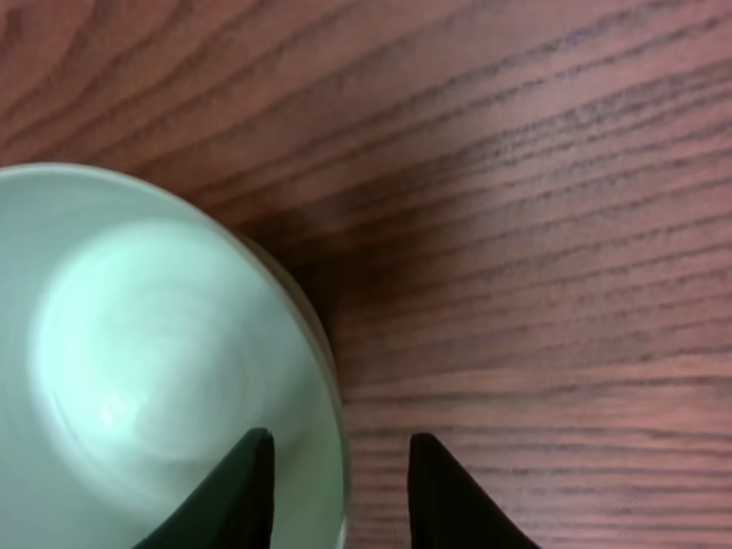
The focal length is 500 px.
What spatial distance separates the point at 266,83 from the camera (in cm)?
13.2

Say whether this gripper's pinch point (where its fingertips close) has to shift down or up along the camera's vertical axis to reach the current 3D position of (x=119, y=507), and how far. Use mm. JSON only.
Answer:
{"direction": "down", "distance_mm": 37}

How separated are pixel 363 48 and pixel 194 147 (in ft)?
0.176

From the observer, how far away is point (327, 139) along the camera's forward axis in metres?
0.132

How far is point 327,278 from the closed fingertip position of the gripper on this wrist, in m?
0.054

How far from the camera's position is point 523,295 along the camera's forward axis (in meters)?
0.131

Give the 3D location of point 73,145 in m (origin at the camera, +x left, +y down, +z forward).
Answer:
(0.086, -0.038, 0.142)

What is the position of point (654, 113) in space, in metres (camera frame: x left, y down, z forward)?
(-0.069, -0.039, 0.121)

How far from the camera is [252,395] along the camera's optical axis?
0.143m

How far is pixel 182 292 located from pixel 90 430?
0.176ft

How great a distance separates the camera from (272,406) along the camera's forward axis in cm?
14.2

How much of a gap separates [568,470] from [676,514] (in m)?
0.030

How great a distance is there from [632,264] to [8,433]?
174mm

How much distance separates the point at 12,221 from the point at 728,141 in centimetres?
17.2

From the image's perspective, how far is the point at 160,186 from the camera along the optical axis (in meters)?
0.141

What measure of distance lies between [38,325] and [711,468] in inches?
7.42

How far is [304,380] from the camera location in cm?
13.8

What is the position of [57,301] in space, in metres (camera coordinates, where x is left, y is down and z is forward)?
(0.089, 0.008, 0.139)

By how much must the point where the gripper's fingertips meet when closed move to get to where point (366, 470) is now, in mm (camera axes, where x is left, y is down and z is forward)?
(-5, 23, 50)

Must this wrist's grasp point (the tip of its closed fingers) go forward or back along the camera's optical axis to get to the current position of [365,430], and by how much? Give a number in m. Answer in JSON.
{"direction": "forward", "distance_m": 0.048}

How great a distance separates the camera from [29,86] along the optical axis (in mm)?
141

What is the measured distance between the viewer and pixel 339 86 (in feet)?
0.426
